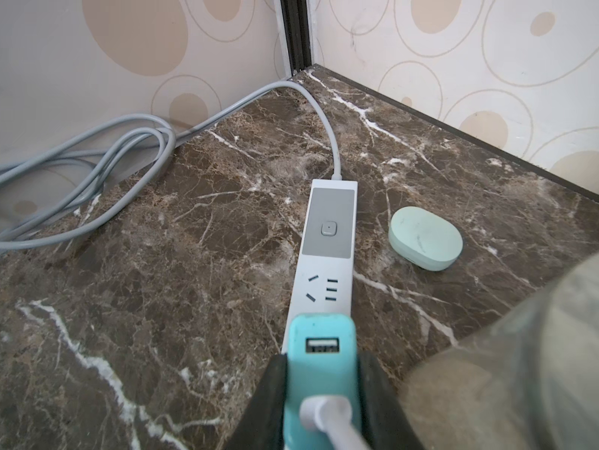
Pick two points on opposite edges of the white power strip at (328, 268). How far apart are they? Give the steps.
Physical span ≈ 4.3 cm
Opposite edges: (297, 263), (352, 273)
Apparent span = √((352 − 297)² + (273 − 263)²) = 56 px
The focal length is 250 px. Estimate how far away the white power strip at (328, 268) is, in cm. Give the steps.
Depth = focal length × physical span / apparent span = 250 × 4.3 / 56 = 19.2 cm
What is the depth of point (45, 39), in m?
0.250
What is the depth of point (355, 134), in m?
0.319
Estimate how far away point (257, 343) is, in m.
0.194
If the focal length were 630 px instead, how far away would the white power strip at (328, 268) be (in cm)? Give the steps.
Depth = focal length × physical span / apparent span = 630 × 4.3 / 56 = 48.4 cm
